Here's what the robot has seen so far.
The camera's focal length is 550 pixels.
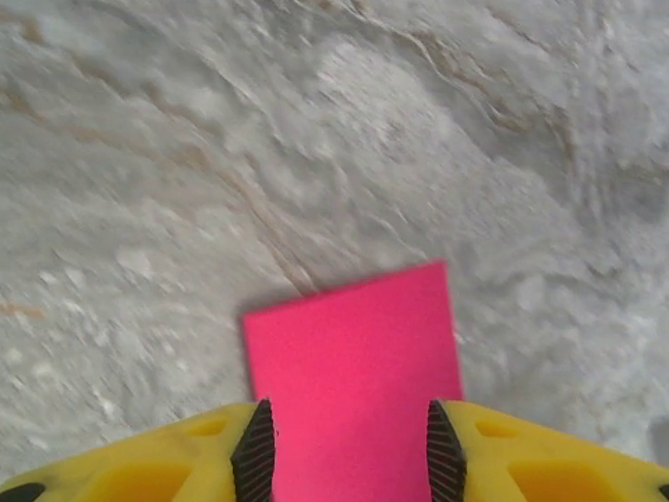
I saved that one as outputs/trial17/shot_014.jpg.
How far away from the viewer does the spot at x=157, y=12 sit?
155 millimetres

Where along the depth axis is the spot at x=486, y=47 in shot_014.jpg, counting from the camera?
247 millimetres

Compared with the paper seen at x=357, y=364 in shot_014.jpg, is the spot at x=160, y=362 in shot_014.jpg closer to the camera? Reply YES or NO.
YES

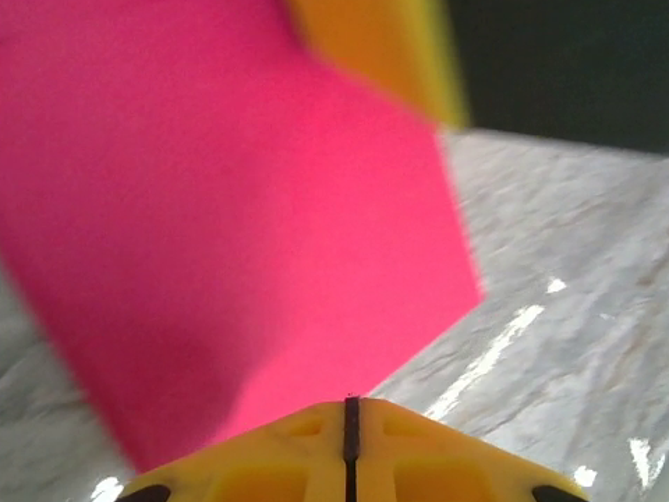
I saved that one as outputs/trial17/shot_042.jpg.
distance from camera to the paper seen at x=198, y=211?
102 millimetres

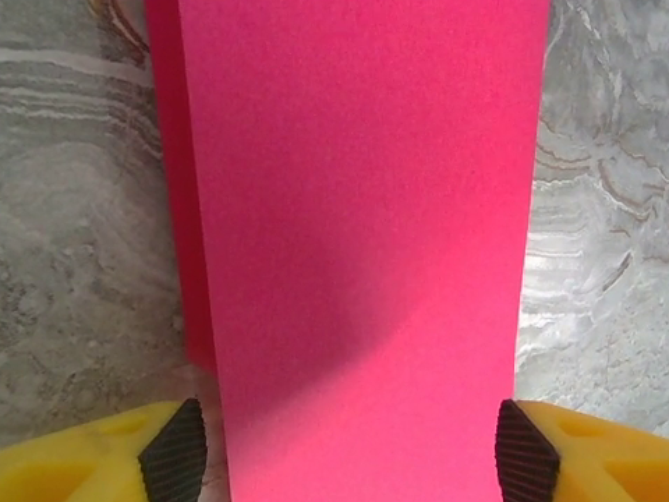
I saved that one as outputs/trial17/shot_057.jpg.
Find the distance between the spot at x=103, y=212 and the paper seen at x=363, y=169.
48 millimetres

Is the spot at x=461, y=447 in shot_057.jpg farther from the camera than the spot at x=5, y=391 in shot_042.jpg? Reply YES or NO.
YES

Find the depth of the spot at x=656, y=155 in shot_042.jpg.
82 millimetres

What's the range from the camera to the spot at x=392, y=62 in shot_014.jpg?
211 millimetres

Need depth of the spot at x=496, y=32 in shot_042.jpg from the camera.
75 millimetres

